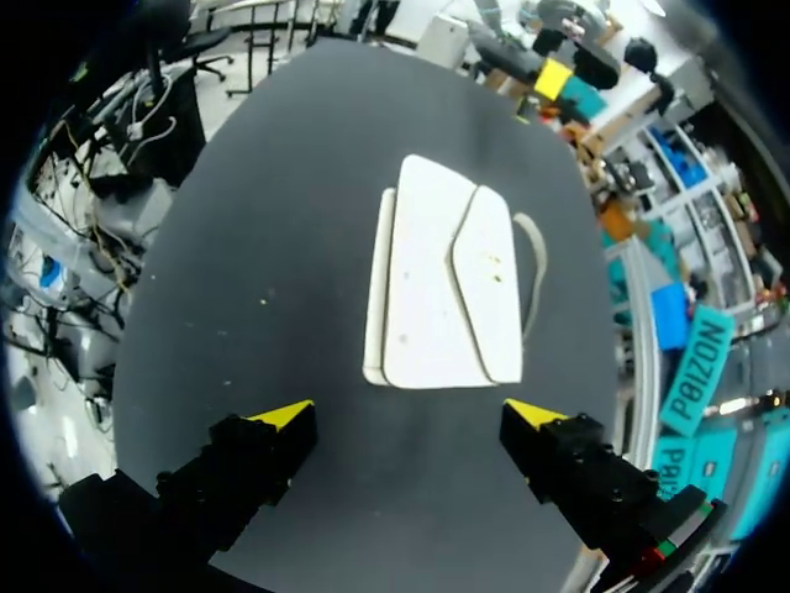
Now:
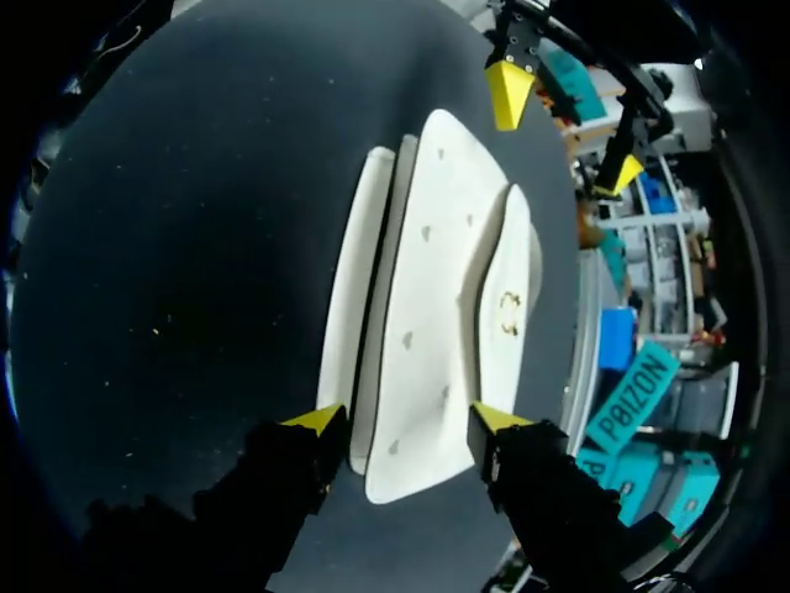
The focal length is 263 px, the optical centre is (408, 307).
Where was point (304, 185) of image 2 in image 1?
[347, 219]
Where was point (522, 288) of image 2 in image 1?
[504, 254]
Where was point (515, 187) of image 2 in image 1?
[482, 187]
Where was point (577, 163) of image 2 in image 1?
[602, 163]
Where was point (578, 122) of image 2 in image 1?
[586, 121]
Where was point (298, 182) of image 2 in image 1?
[343, 217]
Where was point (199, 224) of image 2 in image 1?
[288, 244]
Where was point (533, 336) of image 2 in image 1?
[558, 310]
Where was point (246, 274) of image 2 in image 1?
[319, 268]
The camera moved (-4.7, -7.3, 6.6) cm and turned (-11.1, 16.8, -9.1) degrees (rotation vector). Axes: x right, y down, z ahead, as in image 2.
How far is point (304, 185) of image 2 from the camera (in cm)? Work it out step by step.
Same point in image 1: (347, 219)
Lens distortion: too large to triangulate
Estimated depth ≈ 12.8 cm
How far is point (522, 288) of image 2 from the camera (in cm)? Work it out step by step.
Same point in image 1: (504, 254)
Lens distortion: too large to triangulate
Estimated depth ≈ 16.8 cm
